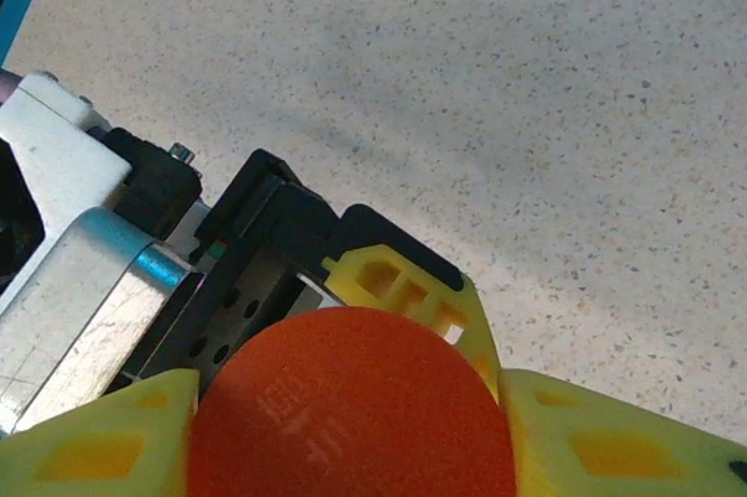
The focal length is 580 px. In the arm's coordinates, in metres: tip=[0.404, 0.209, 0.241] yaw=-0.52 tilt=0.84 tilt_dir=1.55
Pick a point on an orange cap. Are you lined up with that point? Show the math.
Orange cap: at (348, 424)
Where the gripper would land if it went straight down: (354, 402)
Error right in the image ≈ 0.007 m
Error up in the image ≈ -0.002 m
Image right, in the arm's axes = (cos(yaw), sin(yaw)) = (cos(-0.52), sin(-0.52)) = (0.868, -0.497)
Image up, in the arm's axes = (-sin(yaw), cos(yaw)) = (0.497, 0.868)
Move = error right * image right + error up * image up = 0.007 * (0.868, -0.497) + (-0.002) * (0.497, 0.868) = (0.005, -0.005) m
Target = tip + move = (0.404, 0.209) + (0.005, -0.005) = (0.409, 0.204) m
Length of the move = sqrt(0.005^2 + (-0.005)^2) = 0.007 m
Lined up (within 0.02 m)? 0.007 < 0.02, so yes
